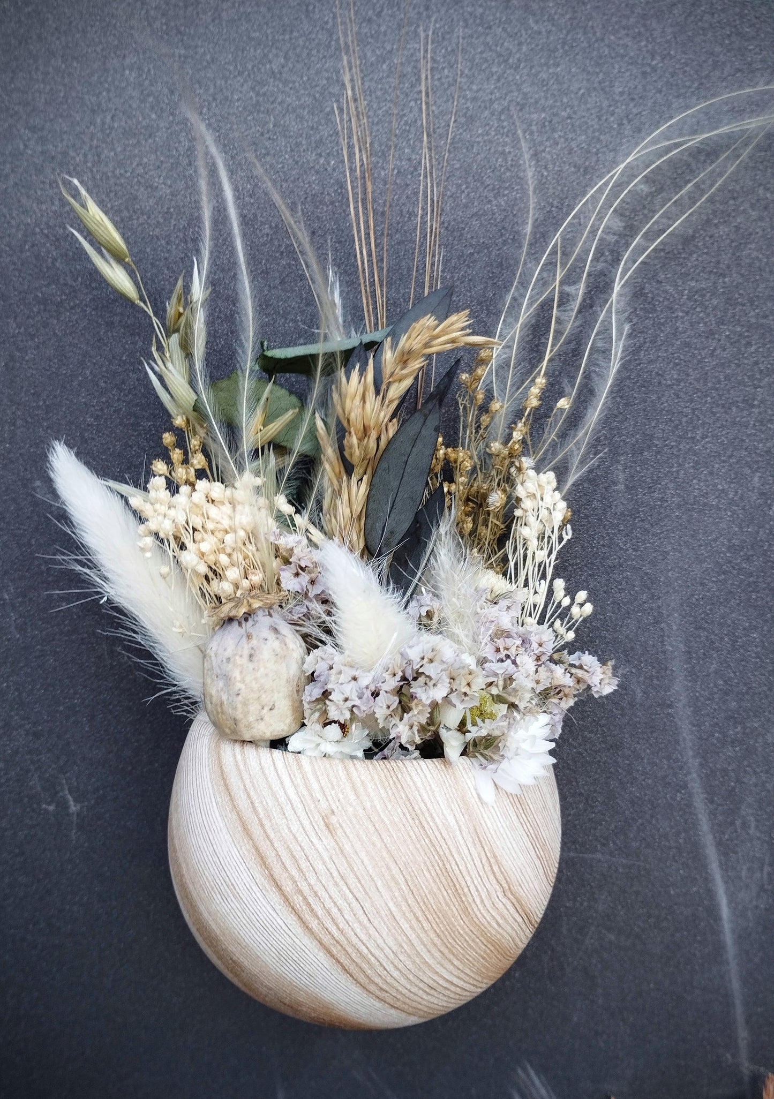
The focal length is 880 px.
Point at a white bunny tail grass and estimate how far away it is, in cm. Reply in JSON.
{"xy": [132, 574], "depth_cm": 19.7}
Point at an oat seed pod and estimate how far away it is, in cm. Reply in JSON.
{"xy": [97, 223], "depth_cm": 20.2}
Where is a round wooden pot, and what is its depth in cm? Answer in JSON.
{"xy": [354, 876], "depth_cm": 17.4}
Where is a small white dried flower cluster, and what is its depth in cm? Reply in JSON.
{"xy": [453, 695], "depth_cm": 17.5}
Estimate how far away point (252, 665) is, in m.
0.18
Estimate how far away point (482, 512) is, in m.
0.21
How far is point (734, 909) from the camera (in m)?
0.24
